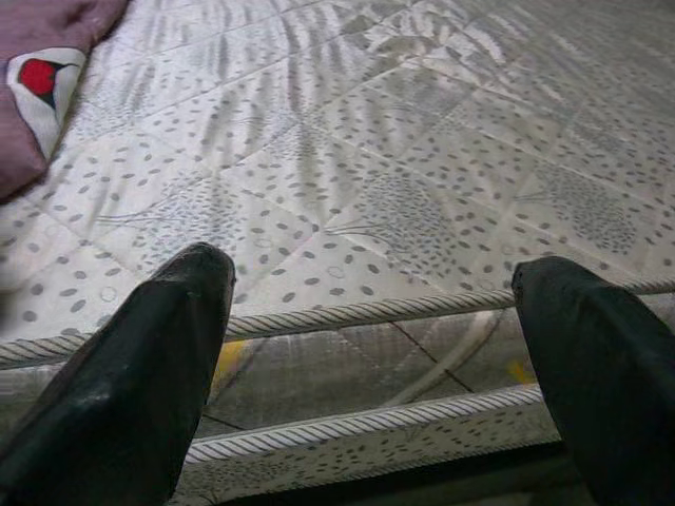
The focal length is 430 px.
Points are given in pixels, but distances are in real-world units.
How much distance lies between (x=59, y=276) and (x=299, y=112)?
0.246 metres

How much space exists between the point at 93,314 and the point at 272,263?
102 mm

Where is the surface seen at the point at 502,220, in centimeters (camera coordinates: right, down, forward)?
(12.4, -2.1, 32.5)

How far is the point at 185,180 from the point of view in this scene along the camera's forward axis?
31.6 centimetres

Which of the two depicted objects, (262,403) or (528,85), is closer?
(262,403)

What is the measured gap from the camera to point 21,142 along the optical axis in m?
0.294

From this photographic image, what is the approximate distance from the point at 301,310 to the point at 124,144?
206 millimetres

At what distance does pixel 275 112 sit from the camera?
0.398 metres

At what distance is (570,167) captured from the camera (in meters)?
0.388

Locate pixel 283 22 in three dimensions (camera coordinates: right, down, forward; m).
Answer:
(-0.071, -0.290, 0.550)

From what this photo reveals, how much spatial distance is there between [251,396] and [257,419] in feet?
0.057

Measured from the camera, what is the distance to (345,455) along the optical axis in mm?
313

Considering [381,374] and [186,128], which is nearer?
[381,374]

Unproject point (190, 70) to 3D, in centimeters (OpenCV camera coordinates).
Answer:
(-15.0, -18.1, 43.5)

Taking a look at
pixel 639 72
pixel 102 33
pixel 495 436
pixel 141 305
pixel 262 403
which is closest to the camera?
pixel 141 305

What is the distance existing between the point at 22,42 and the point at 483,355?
456 millimetres

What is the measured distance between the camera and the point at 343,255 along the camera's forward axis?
0.920 feet

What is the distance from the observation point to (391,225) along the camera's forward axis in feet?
1.004

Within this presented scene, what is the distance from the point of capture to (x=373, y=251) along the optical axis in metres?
0.286

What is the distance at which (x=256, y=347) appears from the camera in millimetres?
233

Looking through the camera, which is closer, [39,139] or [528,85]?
[39,139]

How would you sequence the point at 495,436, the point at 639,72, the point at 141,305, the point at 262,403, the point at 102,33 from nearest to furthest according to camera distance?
the point at 141,305 < the point at 262,403 < the point at 495,436 < the point at 102,33 < the point at 639,72

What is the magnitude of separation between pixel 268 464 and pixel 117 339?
0.269 meters
